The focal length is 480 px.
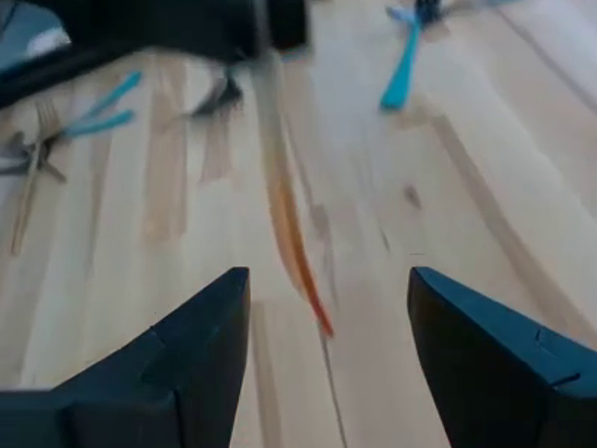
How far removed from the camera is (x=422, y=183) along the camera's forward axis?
0.339 metres

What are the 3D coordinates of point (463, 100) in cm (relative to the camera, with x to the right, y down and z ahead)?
(13.0, -9.7, 37.6)

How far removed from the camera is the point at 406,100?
1.302 ft

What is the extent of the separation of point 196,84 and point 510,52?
313 mm

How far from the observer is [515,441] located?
0.227 ft

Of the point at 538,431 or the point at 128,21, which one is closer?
the point at 538,431

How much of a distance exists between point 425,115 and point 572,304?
0.183m

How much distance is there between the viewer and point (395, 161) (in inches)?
14.16

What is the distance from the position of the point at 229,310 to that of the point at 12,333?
37.2cm

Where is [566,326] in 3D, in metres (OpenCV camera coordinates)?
(0.141, 0.054, 0.253)

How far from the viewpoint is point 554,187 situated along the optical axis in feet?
0.999

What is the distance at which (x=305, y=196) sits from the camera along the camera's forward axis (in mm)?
368

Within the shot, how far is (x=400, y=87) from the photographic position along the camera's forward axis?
409 millimetres

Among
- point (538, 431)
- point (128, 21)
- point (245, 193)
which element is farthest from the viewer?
point (245, 193)

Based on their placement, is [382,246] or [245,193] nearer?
[382,246]

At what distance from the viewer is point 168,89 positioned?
1.749 ft

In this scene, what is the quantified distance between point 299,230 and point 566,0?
12.25 inches

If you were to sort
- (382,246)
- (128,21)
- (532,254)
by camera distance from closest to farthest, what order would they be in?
(128,21) < (532,254) < (382,246)

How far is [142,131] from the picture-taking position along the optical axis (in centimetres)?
49.7

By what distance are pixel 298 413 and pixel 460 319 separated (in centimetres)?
21.1

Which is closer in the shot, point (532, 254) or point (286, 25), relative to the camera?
point (286, 25)

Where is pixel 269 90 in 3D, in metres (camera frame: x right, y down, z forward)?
(-0.029, -0.131, 0.469)

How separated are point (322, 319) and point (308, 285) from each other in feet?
0.089
